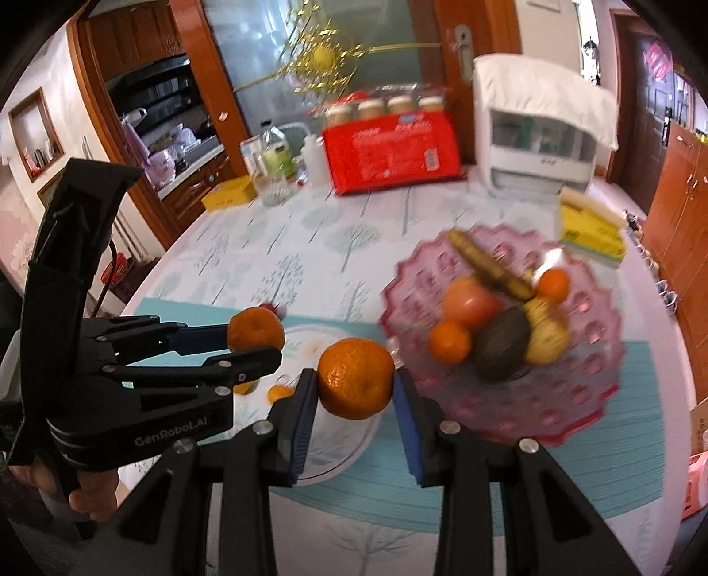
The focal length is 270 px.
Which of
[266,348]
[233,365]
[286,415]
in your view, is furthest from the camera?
[266,348]

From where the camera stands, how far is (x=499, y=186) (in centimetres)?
45.5

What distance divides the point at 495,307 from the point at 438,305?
71 mm

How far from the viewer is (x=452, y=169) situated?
497mm

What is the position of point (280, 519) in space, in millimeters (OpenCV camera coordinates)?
(-76, 219, 205)

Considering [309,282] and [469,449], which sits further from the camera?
[309,282]

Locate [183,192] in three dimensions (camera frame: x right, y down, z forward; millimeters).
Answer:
(-1021, -666, 1274)

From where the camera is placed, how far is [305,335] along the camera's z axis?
0.349 metres

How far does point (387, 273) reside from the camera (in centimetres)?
38.9

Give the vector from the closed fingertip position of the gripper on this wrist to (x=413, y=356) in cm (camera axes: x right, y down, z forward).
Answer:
(5.2, 1.1, 11.1)

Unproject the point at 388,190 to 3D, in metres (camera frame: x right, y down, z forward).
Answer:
(0.073, -0.248, 0.547)

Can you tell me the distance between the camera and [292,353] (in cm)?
33.4

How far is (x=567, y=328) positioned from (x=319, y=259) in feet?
1.211

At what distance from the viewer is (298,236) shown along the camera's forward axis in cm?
49.8

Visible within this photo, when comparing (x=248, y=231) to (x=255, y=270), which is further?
(x=248, y=231)

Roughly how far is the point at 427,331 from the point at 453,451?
223mm

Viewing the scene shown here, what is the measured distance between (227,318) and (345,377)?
35.2 cm

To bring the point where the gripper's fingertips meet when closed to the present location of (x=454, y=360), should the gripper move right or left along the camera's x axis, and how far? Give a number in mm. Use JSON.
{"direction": "right", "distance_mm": 93}

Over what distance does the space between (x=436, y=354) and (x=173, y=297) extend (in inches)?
20.19

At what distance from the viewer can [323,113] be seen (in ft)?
1.521

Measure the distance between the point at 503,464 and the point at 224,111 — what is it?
957 mm

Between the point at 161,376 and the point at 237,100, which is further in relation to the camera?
the point at 237,100

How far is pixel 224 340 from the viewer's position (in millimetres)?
175

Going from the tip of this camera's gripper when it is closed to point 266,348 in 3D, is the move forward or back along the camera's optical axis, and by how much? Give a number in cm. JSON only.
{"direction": "forward", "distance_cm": 2.6}

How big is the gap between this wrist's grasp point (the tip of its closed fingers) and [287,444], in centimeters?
6.1

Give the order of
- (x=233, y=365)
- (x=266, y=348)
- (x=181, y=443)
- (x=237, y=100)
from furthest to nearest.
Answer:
1. (x=237, y=100)
2. (x=266, y=348)
3. (x=233, y=365)
4. (x=181, y=443)

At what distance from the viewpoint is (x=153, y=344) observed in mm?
133
